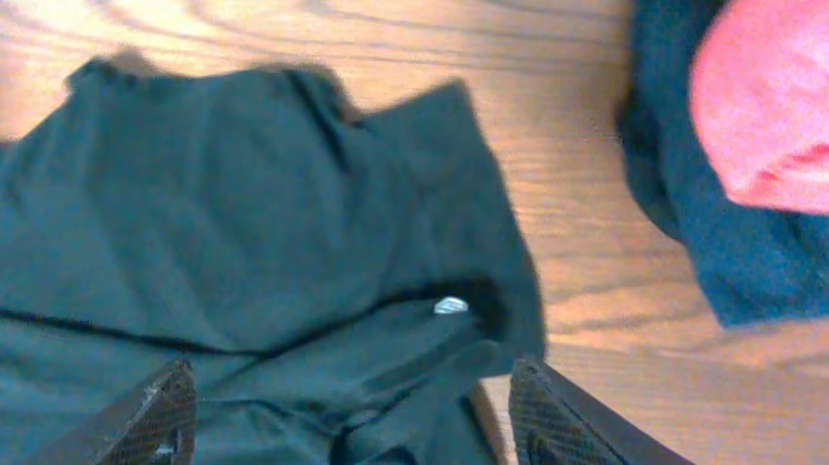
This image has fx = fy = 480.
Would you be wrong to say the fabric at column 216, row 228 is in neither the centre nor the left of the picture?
yes
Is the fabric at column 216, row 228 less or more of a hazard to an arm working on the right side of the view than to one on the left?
less
